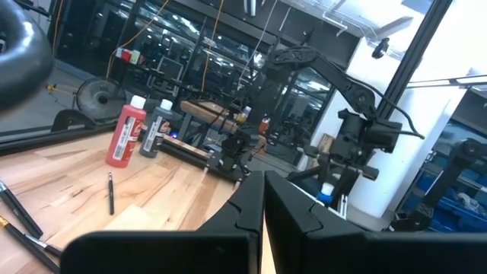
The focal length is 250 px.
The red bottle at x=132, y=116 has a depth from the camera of 21 inches.
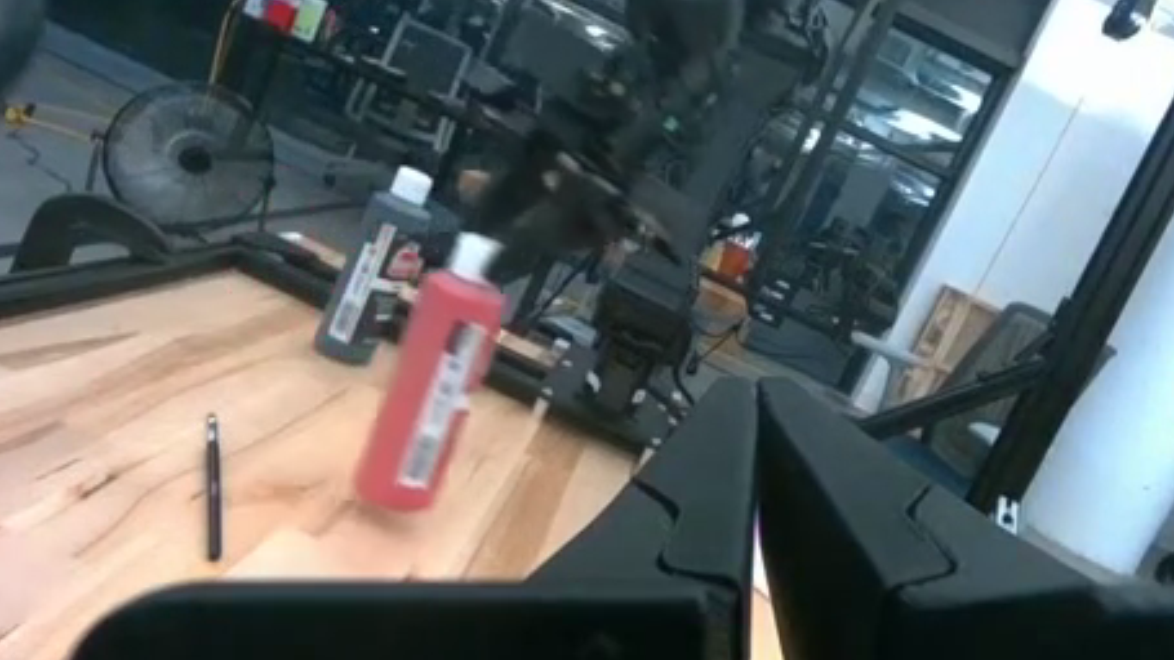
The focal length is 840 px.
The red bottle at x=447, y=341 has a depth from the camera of 18 inches.
